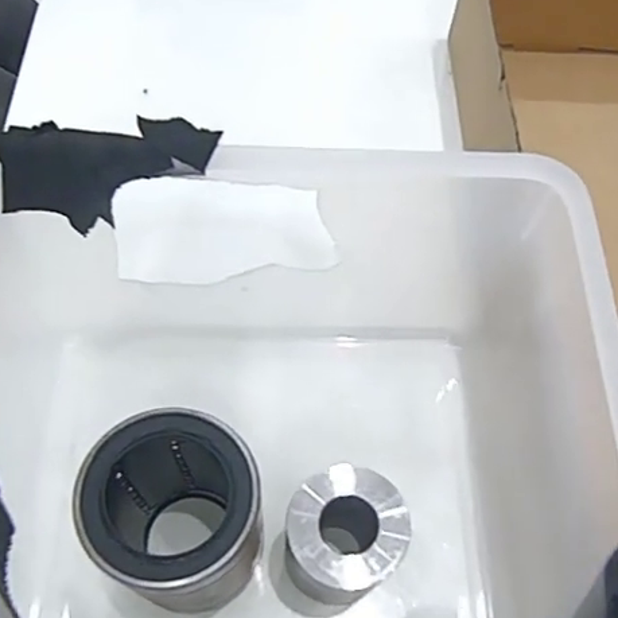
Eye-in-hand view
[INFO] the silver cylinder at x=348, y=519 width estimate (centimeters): 4.1
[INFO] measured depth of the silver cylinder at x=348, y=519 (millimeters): 205
